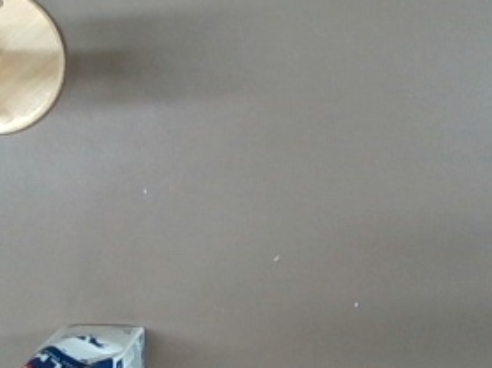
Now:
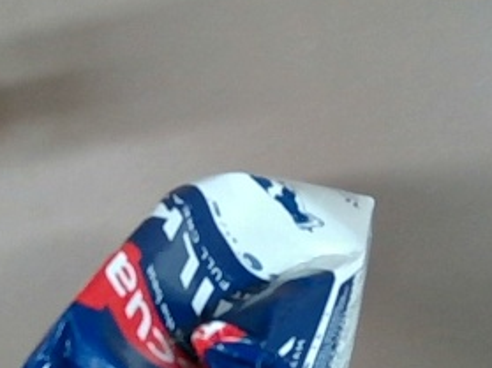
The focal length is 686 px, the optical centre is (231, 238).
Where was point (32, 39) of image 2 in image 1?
[102, 22]
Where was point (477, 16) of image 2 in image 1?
[412, 49]
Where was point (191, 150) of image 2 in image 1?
[203, 115]
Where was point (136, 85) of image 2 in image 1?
[170, 64]
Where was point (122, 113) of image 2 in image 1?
[158, 83]
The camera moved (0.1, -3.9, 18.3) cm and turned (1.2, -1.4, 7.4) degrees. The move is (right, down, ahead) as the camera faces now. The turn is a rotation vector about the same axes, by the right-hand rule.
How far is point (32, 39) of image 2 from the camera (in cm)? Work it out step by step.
Same point in image 1: (102, 22)
Lens distortion: small
Without the rotation = (102, 22) rotated by (-1.2, 1.4, -7.4) degrees = (94, 56)
Shift in x = 94 − 32 = 62 px
Pixels from centre = 94 − 231 = -137 px
Depth = (focal length × move right − pixels from centre × move ahead) / shift = (686 × 0.1 − (-137) × 18.3) / 62 = (68.6 − (-2507.1)) / 62 = 2575.7 / 62 = 41.5 cm
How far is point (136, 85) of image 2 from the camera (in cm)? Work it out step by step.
Same point in image 1: (170, 64)
Lens distortion: small
Without the rotation = (170, 64) rotated by (-1.2, 1.4, -7.4) degrees = (166, 88)
Shift in x = 166 − 136 = 30 px
Pixels from centre = 166 − 231 = -65 px
Depth = (focal length × move right − pixels from centre × move ahead) / shift = (686 × 0.1 − (-65) × 18.3) / 30 = (68.6 − (-1189.5)) / 30 = 1258.1 / 30 = 41.9 cm
